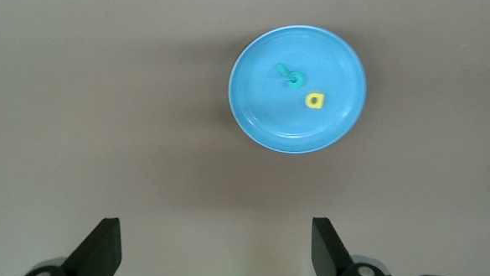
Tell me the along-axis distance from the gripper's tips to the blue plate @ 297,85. 0.327 meters.
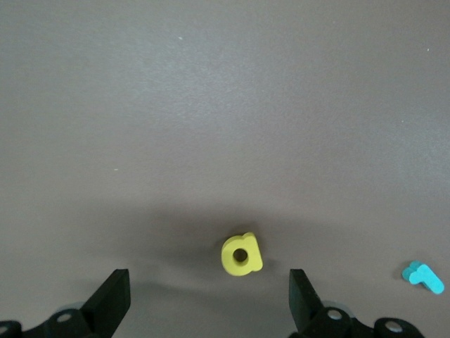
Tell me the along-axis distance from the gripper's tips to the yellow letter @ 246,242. 0.014 meters.
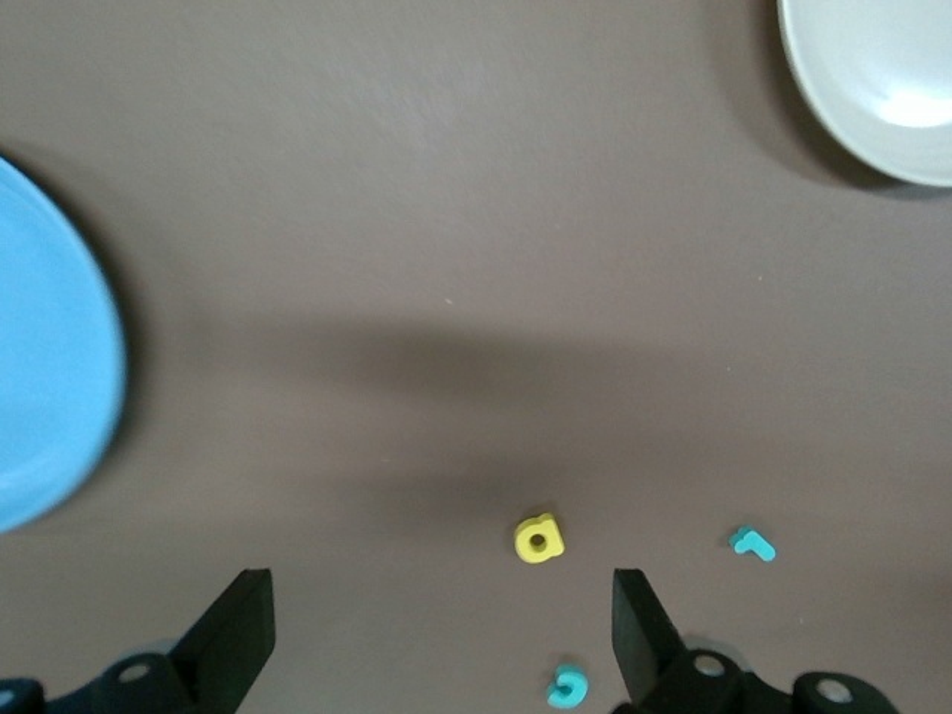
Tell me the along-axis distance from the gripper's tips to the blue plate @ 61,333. 0.114 meters.
